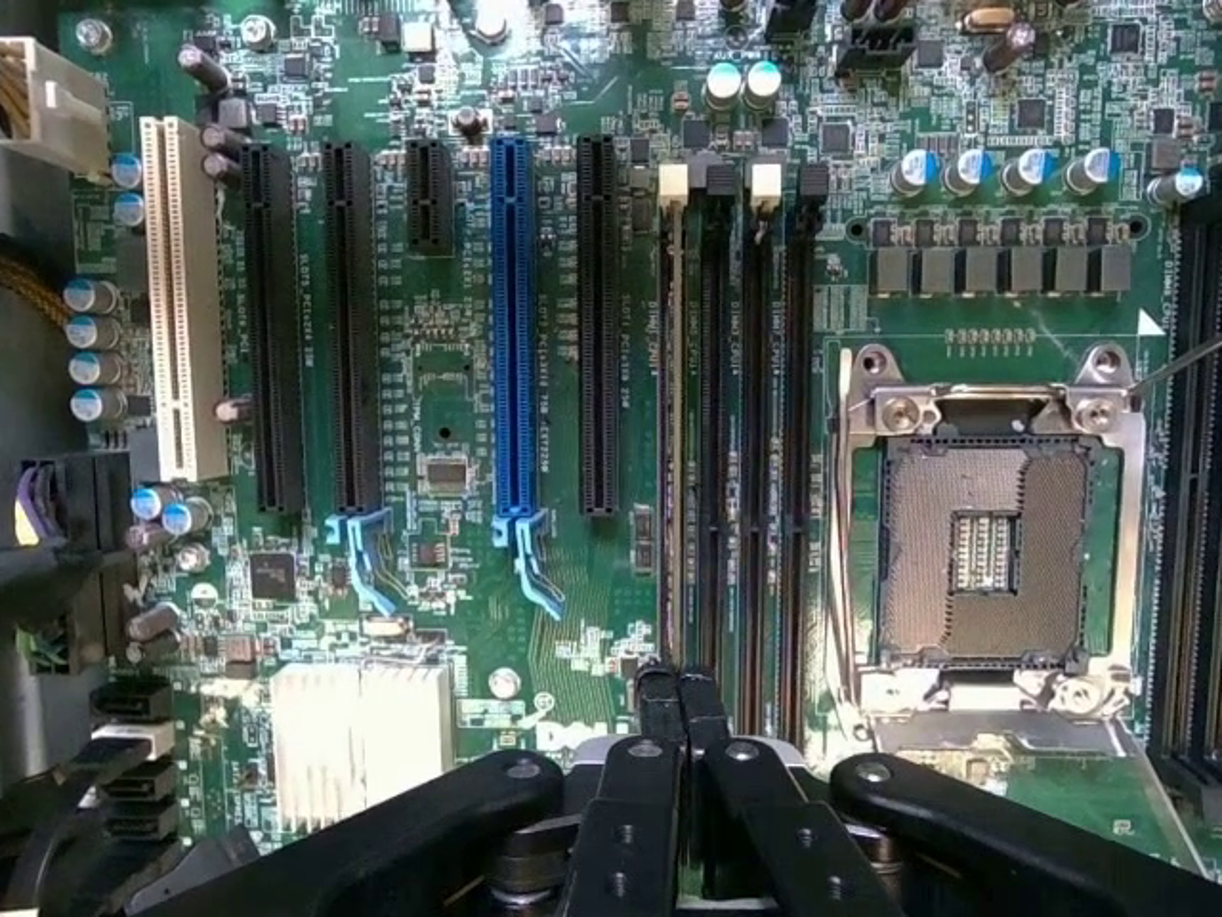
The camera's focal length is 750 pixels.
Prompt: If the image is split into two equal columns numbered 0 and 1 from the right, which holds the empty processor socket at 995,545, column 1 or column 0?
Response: column 0

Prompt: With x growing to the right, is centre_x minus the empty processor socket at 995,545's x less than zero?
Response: yes

